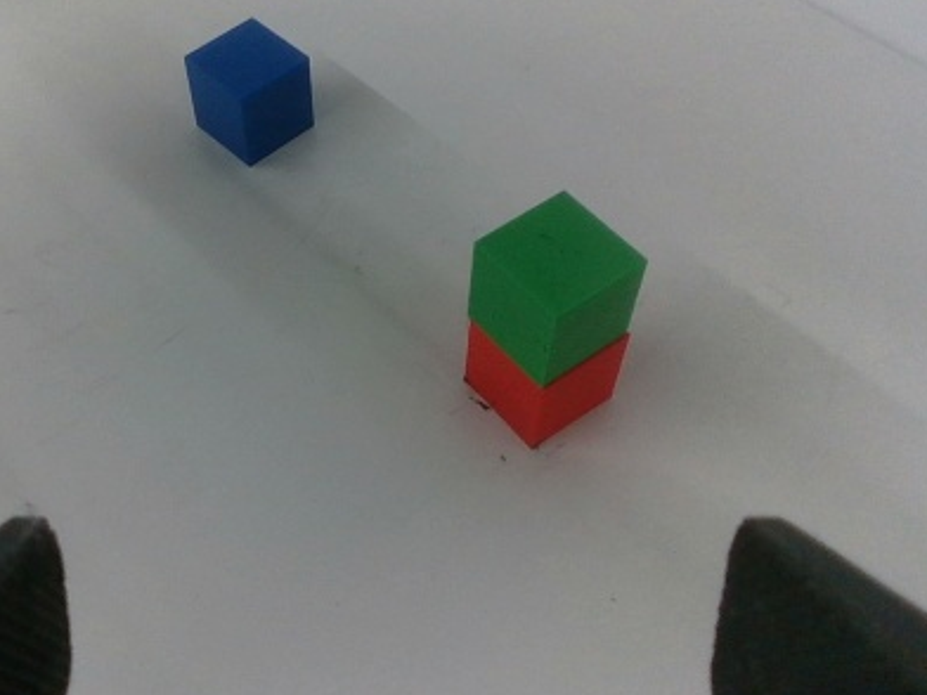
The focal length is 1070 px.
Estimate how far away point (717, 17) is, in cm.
66.8
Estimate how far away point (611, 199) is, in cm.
58.3
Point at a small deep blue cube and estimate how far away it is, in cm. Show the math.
Pixel: (249, 69)
Edges: (219, 38), (285, 142)
Size in pixels = √((285 - 219)² + (142 - 38)²) = 123 px
Actual size ≈ 6.8 cm
Depth = focal length · actual size / size in pixels = 1070 · 6.8 / 123 = 59.2 cm
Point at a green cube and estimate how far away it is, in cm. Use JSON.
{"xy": [559, 273], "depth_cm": 42.4}
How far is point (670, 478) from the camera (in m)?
0.482
